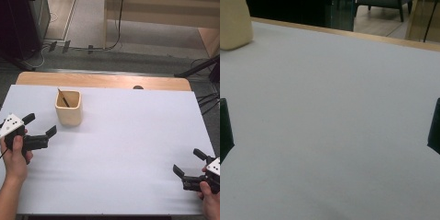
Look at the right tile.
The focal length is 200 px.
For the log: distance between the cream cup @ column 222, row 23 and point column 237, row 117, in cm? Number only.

23.1

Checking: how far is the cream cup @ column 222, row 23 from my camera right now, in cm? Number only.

35.5

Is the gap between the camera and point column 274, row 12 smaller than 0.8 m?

No

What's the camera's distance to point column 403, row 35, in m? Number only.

2.626

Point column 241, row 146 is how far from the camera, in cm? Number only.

19.3

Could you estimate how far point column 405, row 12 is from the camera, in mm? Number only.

3458

